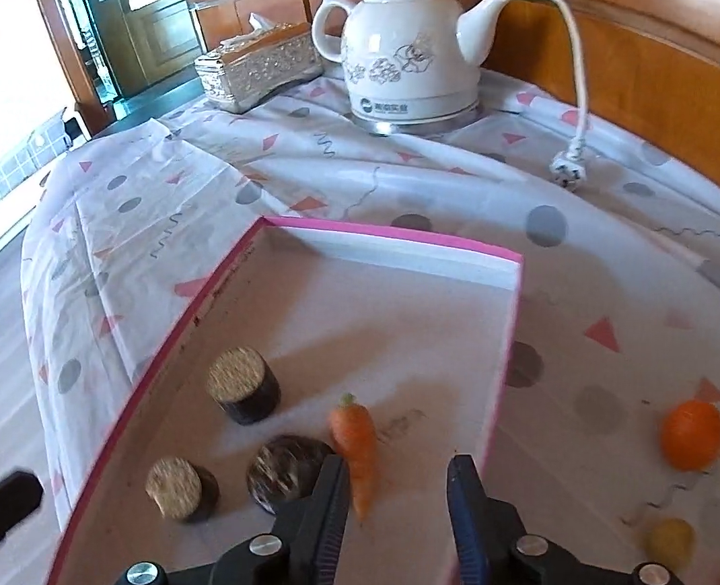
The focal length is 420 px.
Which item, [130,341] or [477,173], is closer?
[130,341]

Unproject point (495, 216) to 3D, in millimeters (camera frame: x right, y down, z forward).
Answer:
(100, -59, 296)

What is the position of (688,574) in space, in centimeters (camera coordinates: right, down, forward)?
(16.6, 13.6, 12.2)

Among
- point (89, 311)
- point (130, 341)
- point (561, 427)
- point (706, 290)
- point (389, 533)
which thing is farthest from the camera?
point (89, 311)

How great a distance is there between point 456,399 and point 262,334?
0.416ft

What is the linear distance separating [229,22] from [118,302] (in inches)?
41.62

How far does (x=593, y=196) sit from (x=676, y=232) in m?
0.081

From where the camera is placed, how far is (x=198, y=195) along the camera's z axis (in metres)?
0.407

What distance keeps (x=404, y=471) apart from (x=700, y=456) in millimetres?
153

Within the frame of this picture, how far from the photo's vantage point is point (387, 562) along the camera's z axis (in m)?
0.156

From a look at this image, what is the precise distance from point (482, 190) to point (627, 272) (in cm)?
12.3

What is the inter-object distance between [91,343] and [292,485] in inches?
9.14

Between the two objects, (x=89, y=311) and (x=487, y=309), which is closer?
(x=487, y=309)

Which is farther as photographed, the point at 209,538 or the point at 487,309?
the point at 487,309

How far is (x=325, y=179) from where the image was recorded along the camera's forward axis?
0.371m

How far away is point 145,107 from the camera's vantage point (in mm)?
764

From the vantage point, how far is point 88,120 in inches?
76.82

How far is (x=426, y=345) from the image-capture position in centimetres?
23.3

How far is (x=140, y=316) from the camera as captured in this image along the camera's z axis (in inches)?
11.63

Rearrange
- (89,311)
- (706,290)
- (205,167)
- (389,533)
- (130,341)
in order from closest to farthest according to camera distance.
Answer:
(389,533) → (706,290) → (130,341) → (89,311) → (205,167)

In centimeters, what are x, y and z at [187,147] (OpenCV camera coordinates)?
(-23.8, -20.5, 51.3)

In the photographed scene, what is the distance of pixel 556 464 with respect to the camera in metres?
0.178

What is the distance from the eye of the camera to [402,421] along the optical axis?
0.203 m
